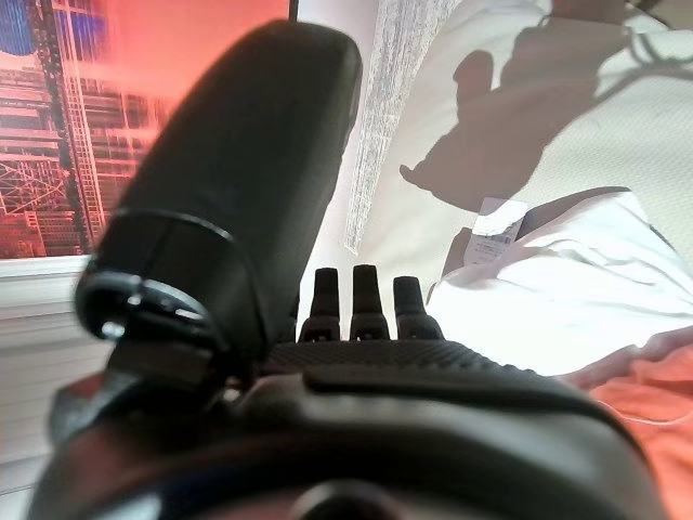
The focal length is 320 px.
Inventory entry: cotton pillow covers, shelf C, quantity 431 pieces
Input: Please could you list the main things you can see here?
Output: I can see a black robotic hand, white material, orange-red material, a small white label with printing, a dark shadow on a pale surface, and a reddish picture.
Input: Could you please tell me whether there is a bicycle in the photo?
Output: No, there is no bicycle in view.
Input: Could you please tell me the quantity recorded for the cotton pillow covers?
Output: 431 pieces
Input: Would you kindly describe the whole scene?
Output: A black robotic hand fills much of the foreground, with its thick thumb raised on the left and the tips of other fingers near the middle. Behind it are pale surfaces with a dark shadow, along with bright white and orange-red material on the right. A picture in reds and blacks is at the upper left.
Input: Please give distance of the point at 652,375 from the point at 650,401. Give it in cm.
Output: about 1.7 centimeters
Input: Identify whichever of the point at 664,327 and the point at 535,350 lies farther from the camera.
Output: the point at 535,350
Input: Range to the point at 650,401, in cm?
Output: about 19.4 centimeters
